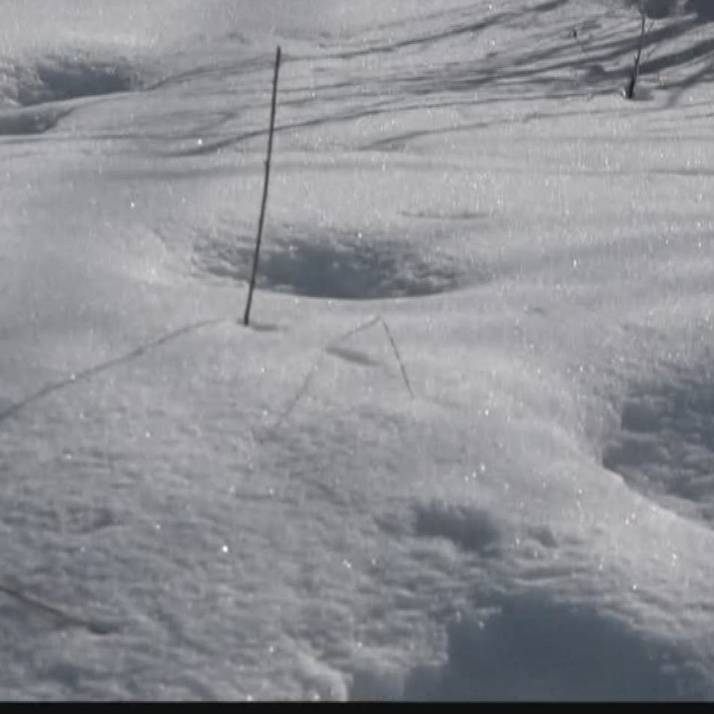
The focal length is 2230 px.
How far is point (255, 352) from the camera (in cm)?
206.4
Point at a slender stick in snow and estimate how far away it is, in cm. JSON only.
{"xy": [263, 199], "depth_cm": 216.9}
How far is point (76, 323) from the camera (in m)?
2.09
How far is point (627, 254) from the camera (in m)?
2.33
